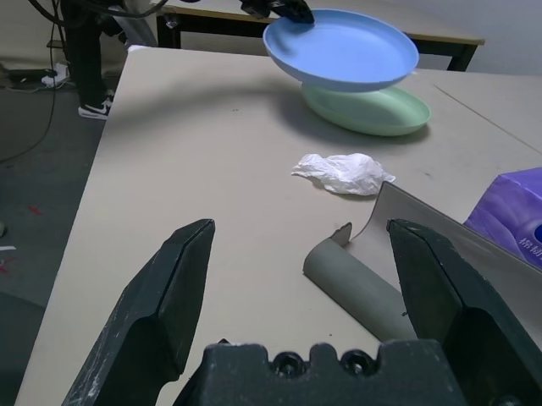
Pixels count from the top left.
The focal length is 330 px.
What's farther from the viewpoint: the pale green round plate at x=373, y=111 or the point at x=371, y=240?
the pale green round plate at x=373, y=111
